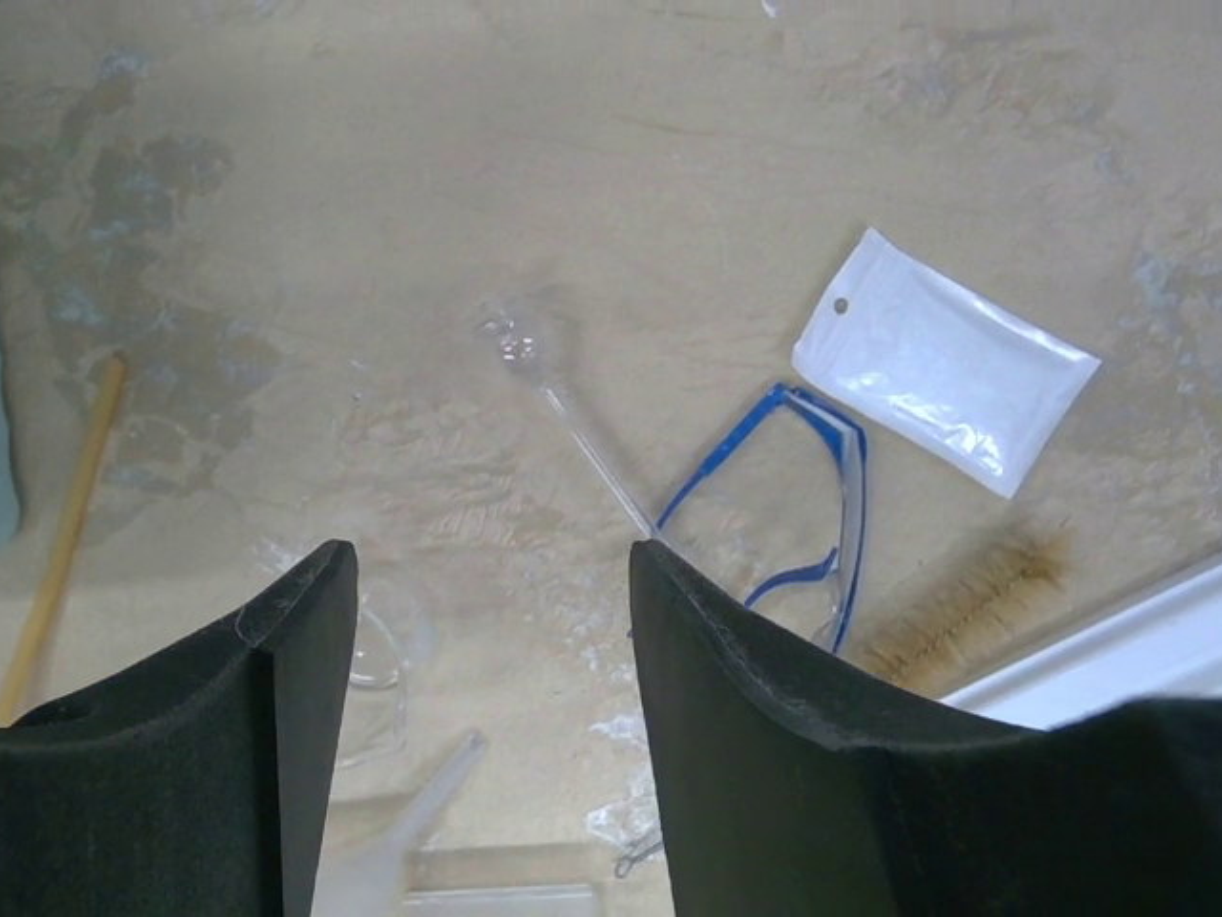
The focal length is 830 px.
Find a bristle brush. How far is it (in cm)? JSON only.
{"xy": [963, 600], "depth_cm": 30.5}
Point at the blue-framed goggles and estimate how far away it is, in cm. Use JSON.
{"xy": [852, 493], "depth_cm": 31.1}
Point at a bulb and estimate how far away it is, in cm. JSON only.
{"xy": [518, 344], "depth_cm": 32.3}
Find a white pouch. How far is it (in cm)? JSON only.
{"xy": [946, 360], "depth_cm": 30.5}
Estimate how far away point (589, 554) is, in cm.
32.1
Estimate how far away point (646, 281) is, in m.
0.318
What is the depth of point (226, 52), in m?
0.332
